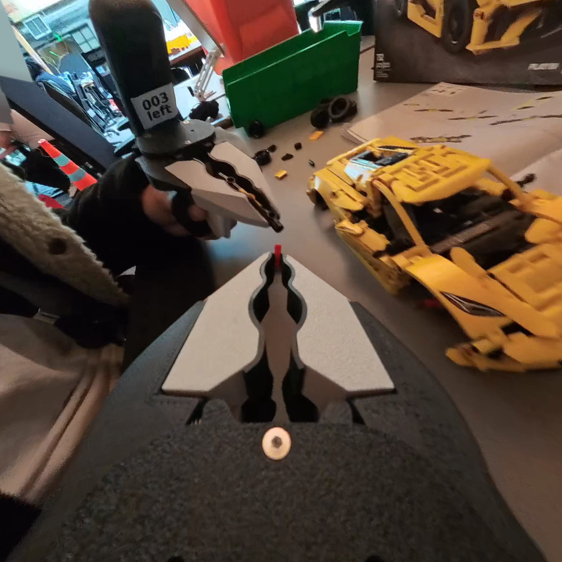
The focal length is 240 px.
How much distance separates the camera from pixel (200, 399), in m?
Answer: Approximately 0.063m.
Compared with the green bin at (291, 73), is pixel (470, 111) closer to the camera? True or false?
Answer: True.
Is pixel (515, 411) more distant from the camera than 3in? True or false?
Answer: True.
